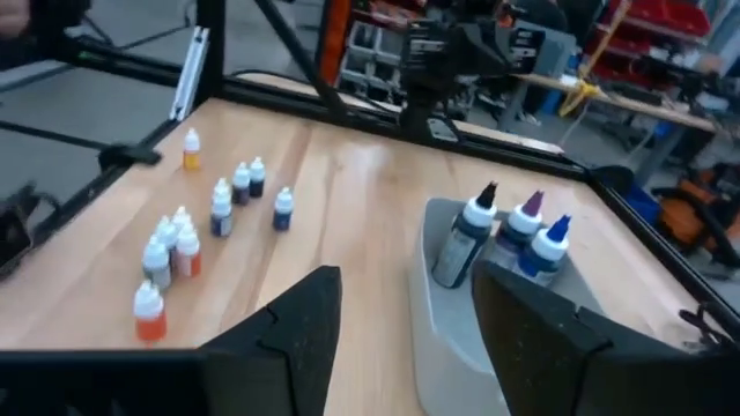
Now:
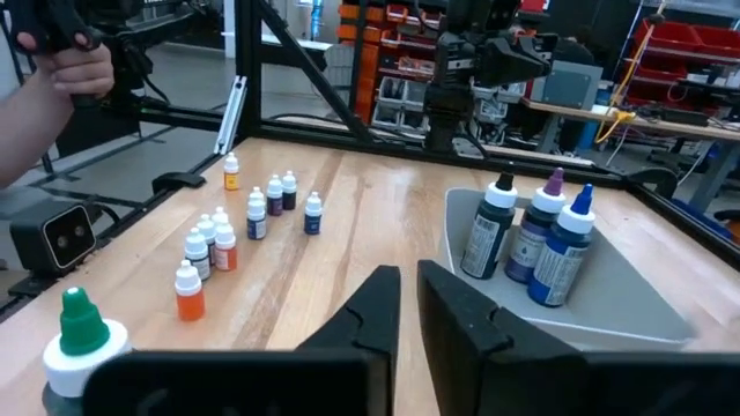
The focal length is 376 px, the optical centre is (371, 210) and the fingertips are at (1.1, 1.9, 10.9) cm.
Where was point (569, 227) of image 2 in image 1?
[542, 253]
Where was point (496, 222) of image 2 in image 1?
[473, 238]
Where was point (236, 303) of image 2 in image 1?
[201, 316]
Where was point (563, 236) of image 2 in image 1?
[536, 261]
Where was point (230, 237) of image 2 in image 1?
[194, 242]
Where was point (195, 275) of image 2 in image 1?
[157, 297]
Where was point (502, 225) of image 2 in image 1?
[478, 242]
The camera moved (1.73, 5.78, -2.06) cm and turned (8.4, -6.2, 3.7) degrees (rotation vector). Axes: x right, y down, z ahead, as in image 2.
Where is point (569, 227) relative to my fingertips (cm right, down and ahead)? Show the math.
In image 1: (542, 253)
Lens distortion: small
Corrected for the turn = (542, 253) rotated by (-8.4, 6.2, -3.7) degrees = (604, 301)
Shift in y = 301 - 227 = 74 px
Pixels from centre = 301 - 210 = 91 px
Depth = (focal length × move down - pixels from centre × move ahead) / shift = (376 × 5.78 - 91 × (-2.06)) / 74 = (2173.28 - (-187.46)) / 74 = 2360.74 / 74 = 31.9 cm
Right of the camera = (x - centre x) × depth / focal length = (569 - 371) × 31.9 / 376 = 16.8 cm
Down from the camera = (y - centre y) × depth / focal length = (227 - 210) × 31.9 / 376 = 1.4 cm
Offset = (right, down, depth) - fingertips = (16.8, 1.4, 31.9) - (1.1, 1.9, 10.9) = (15.7, -0.5, 21.0) cm
Is that point where the fingertips would close? no
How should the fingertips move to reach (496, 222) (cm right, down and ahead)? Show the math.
In image 1: (473, 238)
Lens distortion: small
Corrected for the turn = (473, 238) rotated by (-8.4, 6.2, -3.7) degrees = (525, 288)
Shift in y = 288 - 222 = 66 px
Pixels from centre = 288 - 210 = 78 px
Depth = (focal length × move down - pixels from centre × move ahead) / shift = (376 × 5.78 - 78 × (-2.06)) / 66 = (2173.28 - (-160.68)) / 66 = 2333.96 / 66 = 35.4 cm
Right of the camera = (x - centre x) × depth / focal length = (496 - 371) × 35.4 / 376 = 11.8 cm
Down from the camera = (y - centre y) × depth / focal length = (222 - 210) × 35.4 / 376 = 1.1 cm
Offset = (right, down, depth) - fingertips = (11.8, 1.1, 35.4) - (1.1, 1.9, 10.9) = (10.7, -0.8, 24.5) cm
Is that point where the fingertips would close? no
